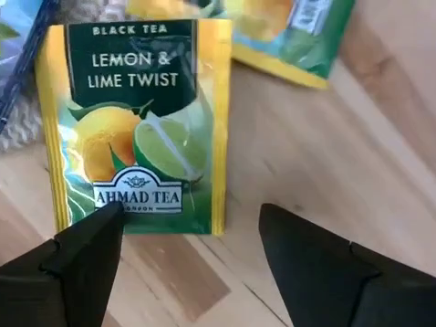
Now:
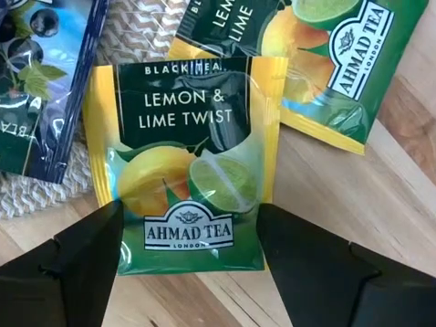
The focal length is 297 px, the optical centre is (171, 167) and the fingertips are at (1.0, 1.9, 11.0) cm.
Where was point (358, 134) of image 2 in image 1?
[320, 70]
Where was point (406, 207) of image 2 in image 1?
[362, 143]
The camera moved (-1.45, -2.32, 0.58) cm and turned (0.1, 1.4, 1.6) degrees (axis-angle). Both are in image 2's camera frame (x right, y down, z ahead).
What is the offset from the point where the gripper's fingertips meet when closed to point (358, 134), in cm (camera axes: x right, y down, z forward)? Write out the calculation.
Match in image 1: (320, 70)
Lens distortion: small
Without the rotation = (320, 70) rotated by (-0.1, -1.4, -1.6) degrees = (308, 68)
Parallax in y = 68 - 134 = -66 px
Pixels from centre = 68 - 167 = -99 px
Depth = (focal length · move down - pixels from centre · move ahead) / parallax = (297 · (-2.32) - (-99) · 0.58) / (-66) = (-689.04 - (-57.42)) / (-66) = -631.62 / (-66) = 9.6 cm
Right of the camera = (x - centre x) · depth / focal length = (358 - 171) · 9.6 / 297 = 6.0 cm
Down from the camera = (y - centre y) · depth / focal length = (134 - 167) · 9.6 / 297 = -1.1 cm
Offset = (right, down, depth) - fingertips = (6.0, -1.1, 9.6) - (1.0, 1.9, 11.0) = (5.0, -3.0, -1.4) cm
Between the fingers? no
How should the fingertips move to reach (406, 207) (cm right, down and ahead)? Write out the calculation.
Match in image 1: (362, 143)
Lens distortion: small
Without the rotation = (362, 143) rotated by (-0.1, -1.4, -1.6) degrees = (351, 139)
Parallax in y = 139 - 207 = -68 px
Pixels from centre = 139 - 167 = -28 px
Depth = (focal length · move down - pixels from centre · move ahead) / parallax = (297 · (-2.32) - (-28) · 0.58) / (-68) = (-689.04 - (-16.24)) / (-68) = -672.8 / (-68) = 9.9 cm
Right of the camera ≈ 8.0 cm
Down from the camera ≈ 1.4 cm
Offset = (right, down, depth) - fingertips = (8.0, 1.4, 9.9) - (1.0, 1.9, 11.0) = (7.0, -0.5, -1.1) cm
Between the fingers? no
